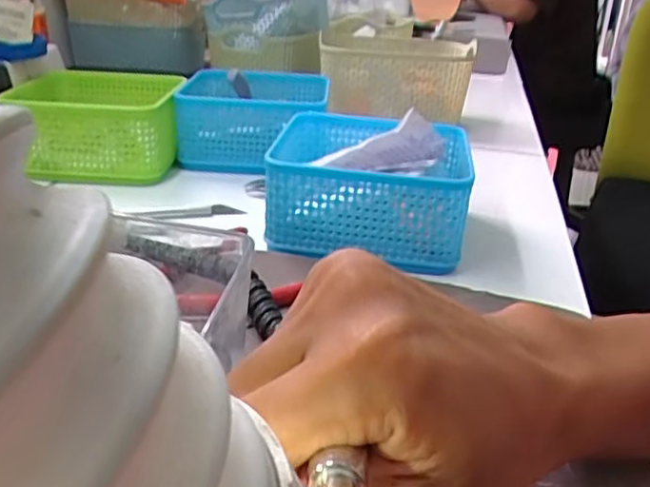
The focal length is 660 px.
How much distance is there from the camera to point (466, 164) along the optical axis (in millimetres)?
511

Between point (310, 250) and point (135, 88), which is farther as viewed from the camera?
point (135, 88)

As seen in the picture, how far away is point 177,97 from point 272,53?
0.237 meters

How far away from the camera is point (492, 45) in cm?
142.9

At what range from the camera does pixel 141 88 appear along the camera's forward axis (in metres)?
0.609

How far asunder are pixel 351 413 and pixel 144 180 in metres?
0.412

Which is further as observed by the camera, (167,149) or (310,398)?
(167,149)

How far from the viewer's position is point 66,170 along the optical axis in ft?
1.704

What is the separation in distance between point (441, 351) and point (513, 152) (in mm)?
545

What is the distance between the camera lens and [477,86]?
1.115 meters

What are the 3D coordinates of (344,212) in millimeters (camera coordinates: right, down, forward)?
(12, -19, 409)

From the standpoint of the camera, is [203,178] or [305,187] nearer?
[305,187]

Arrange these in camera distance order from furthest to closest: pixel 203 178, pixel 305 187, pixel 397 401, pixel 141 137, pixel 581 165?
pixel 581 165 > pixel 203 178 > pixel 141 137 > pixel 305 187 > pixel 397 401

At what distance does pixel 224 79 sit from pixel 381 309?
0.505 metres

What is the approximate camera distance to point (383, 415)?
0.153 meters

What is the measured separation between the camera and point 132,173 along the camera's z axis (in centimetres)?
52.0

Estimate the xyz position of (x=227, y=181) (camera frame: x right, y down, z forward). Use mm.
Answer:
(-83, -53, 566)

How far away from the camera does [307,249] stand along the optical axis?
1.381 feet

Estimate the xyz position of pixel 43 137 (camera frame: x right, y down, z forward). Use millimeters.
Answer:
(-217, -82, 507)

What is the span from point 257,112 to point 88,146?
135 mm

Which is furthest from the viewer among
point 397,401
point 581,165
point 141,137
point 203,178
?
point 581,165

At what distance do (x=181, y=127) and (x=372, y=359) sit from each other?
43.6 cm

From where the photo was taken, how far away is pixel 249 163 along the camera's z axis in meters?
0.559
